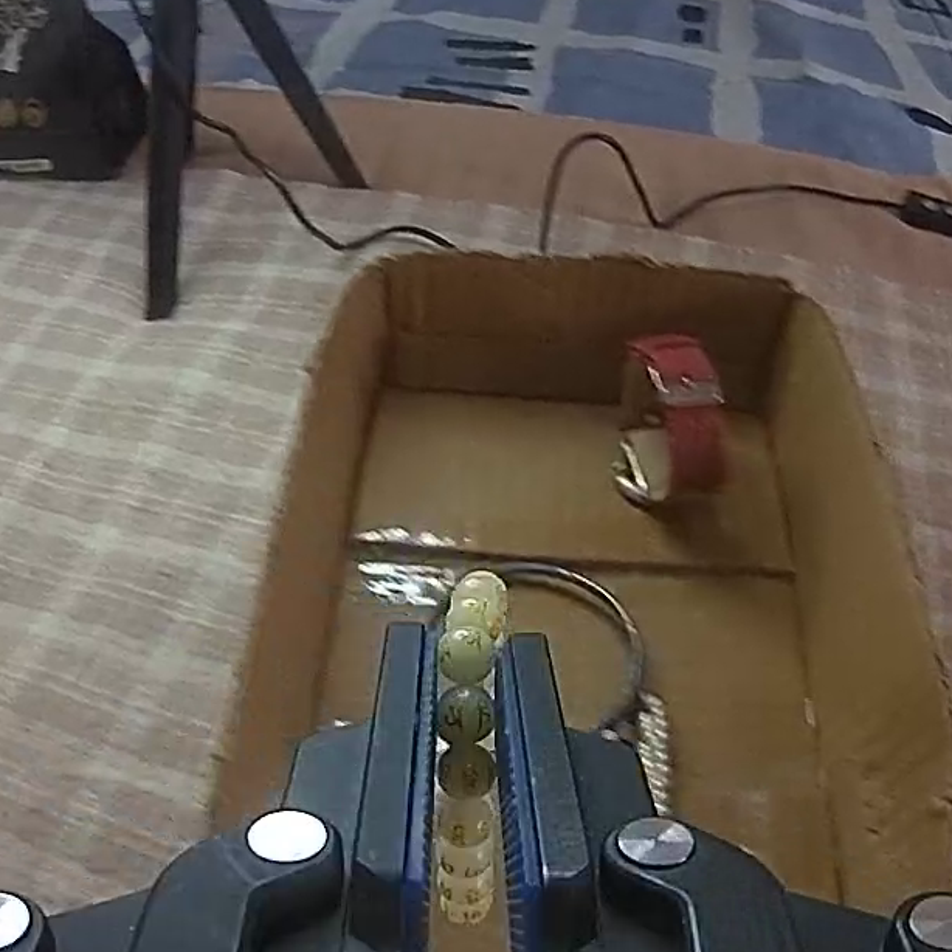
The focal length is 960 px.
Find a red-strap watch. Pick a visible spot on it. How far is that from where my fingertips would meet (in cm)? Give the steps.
Where the fingertips would meet: at (456, 666), depth ~ 12.9 cm
Red-strap watch: at (669, 407), depth ~ 28.9 cm
Ahead = object depth - fingertip depth = 28.9 - 12.9 = 16.0 cm
Right of the fingertips ~ 6.6 cm
Down from the fingertips ~ -3.5 cm
Total distance = sqrt(ahead**2 + right**2 + down**2) = sqrt(16.0**2 + 6.6**2 + (-3.5)**2) = 17.7 cm
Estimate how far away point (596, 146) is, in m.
0.511
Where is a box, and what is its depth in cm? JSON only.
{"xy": [461, 413], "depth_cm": 36.2}
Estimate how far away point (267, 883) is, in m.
0.069
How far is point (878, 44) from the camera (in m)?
0.701
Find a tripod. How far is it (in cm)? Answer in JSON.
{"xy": [177, 112], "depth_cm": 39.5}
